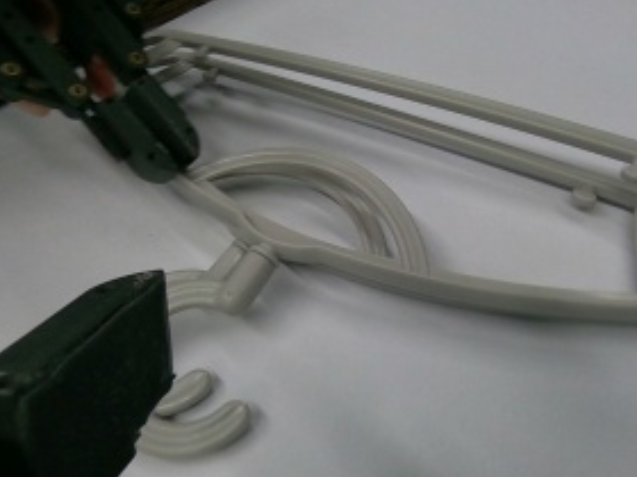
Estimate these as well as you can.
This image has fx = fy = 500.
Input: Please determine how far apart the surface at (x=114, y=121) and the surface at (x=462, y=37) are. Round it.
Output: About 22 centimeters
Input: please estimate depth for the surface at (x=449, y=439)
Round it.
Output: About 16 centimeters
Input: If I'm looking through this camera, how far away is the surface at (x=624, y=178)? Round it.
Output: About 21 centimeters
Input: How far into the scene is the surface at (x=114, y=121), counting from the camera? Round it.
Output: About 21 centimeters
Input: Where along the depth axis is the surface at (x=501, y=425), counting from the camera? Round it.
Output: About 16 centimeters
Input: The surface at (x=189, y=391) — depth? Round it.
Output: About 18 centimeters
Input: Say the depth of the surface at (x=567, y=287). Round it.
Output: About 18 centimeters
